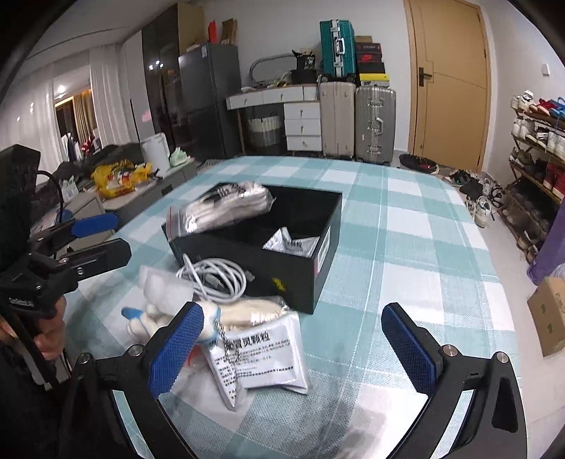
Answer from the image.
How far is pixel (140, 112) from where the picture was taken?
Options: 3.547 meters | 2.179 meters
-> 2.179 meters
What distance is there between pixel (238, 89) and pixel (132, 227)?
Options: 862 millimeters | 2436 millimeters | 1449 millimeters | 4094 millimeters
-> 2436 millimeters
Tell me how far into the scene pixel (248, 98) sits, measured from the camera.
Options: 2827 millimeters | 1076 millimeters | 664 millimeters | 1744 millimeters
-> 1744 millimeters
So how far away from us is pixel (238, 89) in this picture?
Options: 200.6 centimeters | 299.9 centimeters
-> 200.6 centimeters
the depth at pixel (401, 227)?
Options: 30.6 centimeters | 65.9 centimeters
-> 30.6 centimeters
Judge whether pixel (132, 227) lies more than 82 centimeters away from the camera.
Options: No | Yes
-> No
